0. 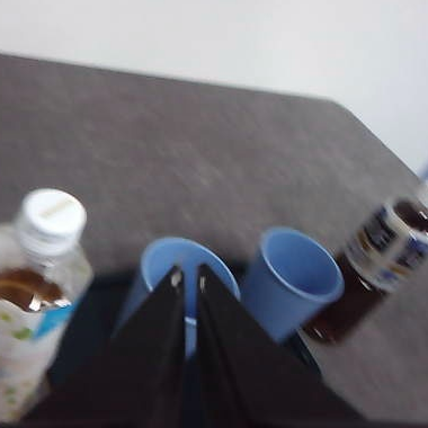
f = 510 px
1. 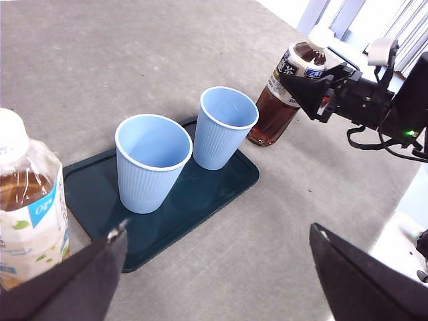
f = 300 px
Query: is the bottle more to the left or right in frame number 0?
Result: right
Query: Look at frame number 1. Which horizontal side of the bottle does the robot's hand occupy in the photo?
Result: left
